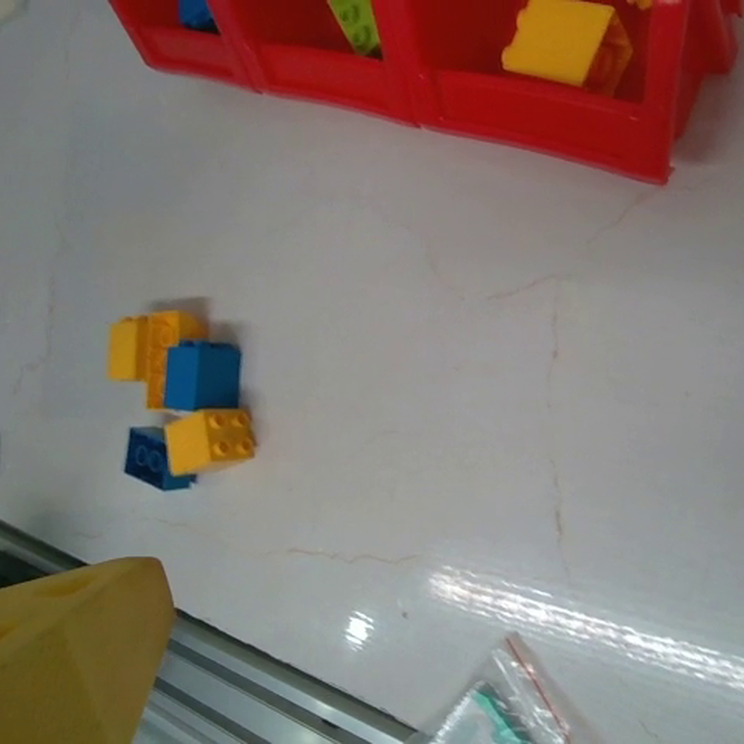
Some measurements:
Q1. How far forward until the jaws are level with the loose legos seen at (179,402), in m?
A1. 0.246 m

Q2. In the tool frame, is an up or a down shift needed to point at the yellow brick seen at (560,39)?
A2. Up

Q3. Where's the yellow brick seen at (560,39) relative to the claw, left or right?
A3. Right

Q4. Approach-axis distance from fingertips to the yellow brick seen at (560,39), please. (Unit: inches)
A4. 8.2 in

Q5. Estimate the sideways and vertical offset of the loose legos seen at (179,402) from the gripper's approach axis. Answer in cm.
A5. Left: 17.4 cm; down: 10.7 cm

